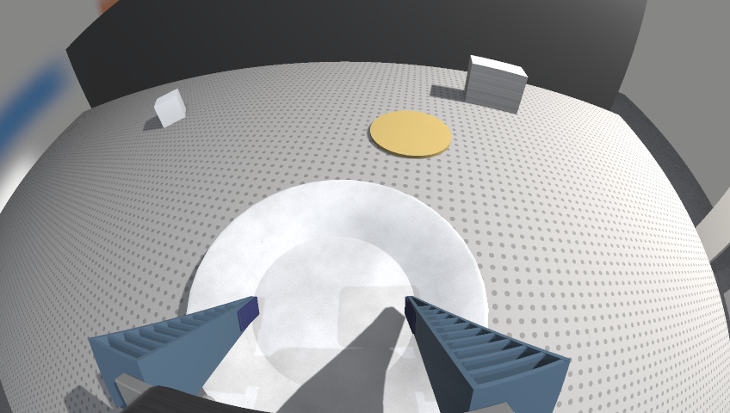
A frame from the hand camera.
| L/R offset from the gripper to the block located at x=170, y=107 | Left by 0.31 m |
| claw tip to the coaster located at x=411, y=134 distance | 0.21 m |
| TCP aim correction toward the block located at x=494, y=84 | Right by 0.21 m, up by 0.23 m |
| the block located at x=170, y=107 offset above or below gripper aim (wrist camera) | Up by 0.23 m |
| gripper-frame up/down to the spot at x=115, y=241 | Up by 0.02 m |
